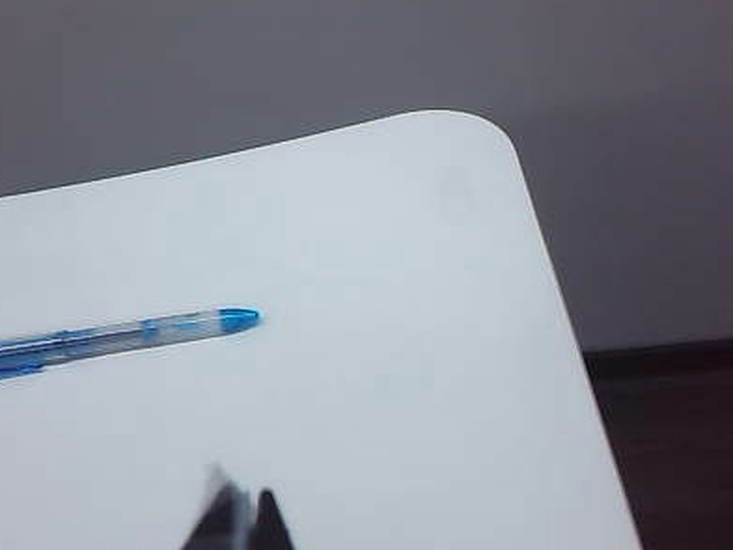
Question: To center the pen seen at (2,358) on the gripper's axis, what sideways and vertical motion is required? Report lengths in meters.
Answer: 0.144 m left and 0.193 m down

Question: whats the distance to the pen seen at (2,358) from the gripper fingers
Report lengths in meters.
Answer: 0.329 m

